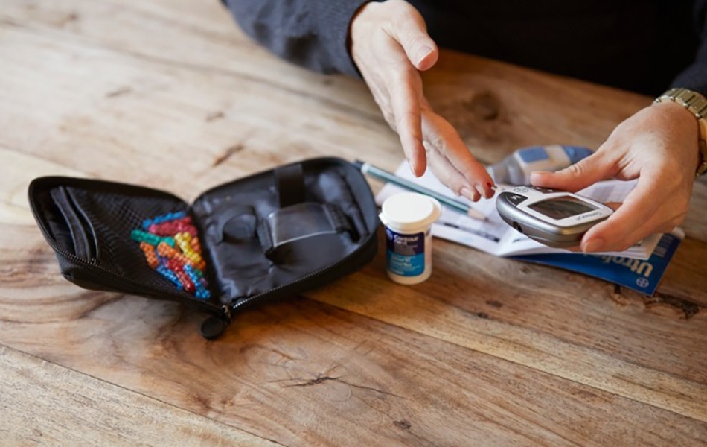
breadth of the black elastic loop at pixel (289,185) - 2 centimeters
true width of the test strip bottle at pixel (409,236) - 3 centimeters
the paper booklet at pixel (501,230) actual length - 20 centimeters
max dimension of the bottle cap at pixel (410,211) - 4 centimeters
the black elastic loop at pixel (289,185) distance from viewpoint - 77 centimeters
